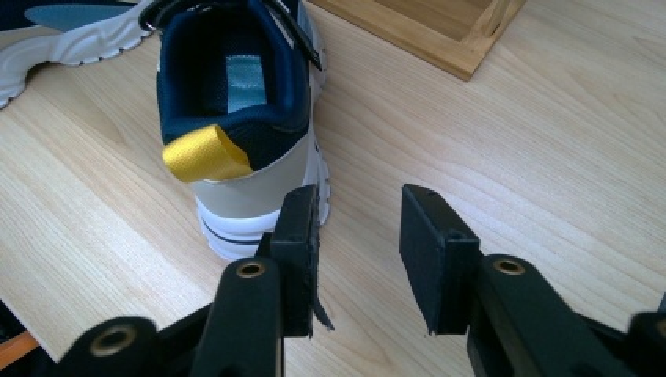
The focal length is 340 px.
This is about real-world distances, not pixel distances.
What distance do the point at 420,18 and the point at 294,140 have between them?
173mm

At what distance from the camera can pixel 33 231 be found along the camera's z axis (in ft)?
0.758

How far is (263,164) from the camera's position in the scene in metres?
0.152

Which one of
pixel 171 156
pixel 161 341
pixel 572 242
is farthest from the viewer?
pixel 572 242

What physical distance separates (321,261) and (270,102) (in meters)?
0.099

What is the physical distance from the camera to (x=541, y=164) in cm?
22.3

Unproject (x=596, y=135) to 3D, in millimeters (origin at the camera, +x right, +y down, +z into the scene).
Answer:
(177, -35, 227)

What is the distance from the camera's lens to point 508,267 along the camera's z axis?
71 millimetres

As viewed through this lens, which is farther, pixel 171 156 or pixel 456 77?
pixel 456 77

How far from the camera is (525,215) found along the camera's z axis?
0.212m

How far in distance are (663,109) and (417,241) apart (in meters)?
0.255

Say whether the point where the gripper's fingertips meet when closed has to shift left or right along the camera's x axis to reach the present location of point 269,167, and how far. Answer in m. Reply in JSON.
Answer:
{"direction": "left", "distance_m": 0.037}

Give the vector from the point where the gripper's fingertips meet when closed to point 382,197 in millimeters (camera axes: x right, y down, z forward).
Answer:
(24, -1, 110)

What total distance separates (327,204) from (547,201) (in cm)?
13.9

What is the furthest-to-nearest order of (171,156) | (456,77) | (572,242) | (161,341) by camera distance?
(456,77) → (572,242) → (171,156) → (161,341)

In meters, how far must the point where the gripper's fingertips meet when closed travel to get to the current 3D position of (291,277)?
0.042

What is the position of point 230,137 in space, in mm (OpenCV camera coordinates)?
(-39, -19, 130)

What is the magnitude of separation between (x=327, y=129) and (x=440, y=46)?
0.340ft

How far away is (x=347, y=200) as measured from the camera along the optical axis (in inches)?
8.79

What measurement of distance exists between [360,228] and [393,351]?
0.073 m

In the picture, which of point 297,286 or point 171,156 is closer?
point 297,286

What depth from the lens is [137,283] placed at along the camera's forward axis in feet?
0.702

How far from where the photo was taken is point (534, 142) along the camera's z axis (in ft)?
0.749

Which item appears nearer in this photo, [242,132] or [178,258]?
[242,132]

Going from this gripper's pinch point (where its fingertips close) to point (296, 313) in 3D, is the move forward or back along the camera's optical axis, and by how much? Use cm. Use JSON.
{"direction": "back", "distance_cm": 3.4}

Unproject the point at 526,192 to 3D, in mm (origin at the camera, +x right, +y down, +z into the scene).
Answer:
(124, 3, 217)

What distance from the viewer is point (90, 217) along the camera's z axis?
0.761 ft
